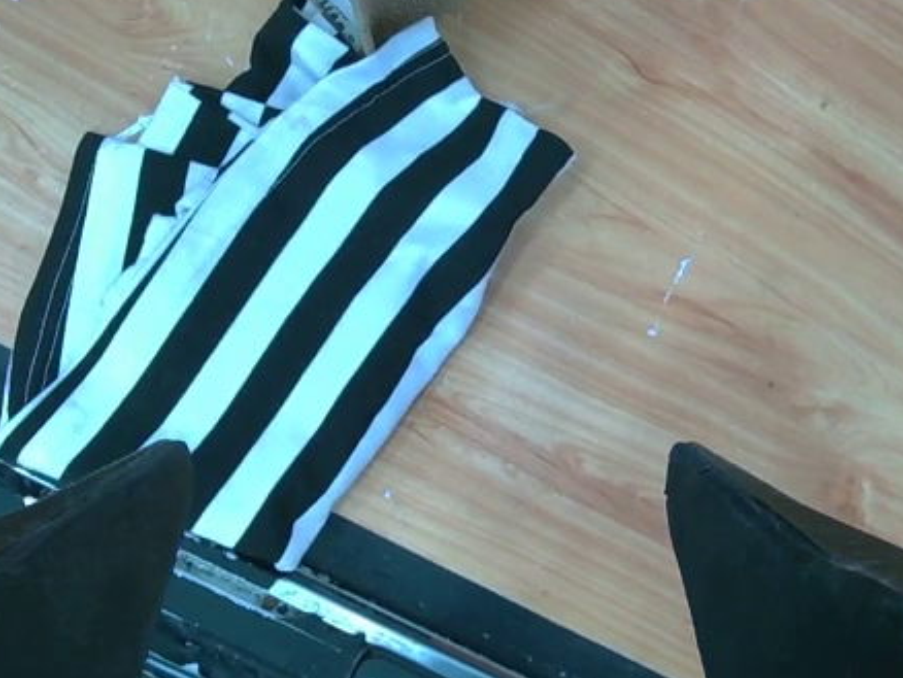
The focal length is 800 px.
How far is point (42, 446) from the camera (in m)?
0.336
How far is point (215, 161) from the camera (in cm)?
34.8
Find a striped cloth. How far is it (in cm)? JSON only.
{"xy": [271, 260], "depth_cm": 34.5}
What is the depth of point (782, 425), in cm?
38.9
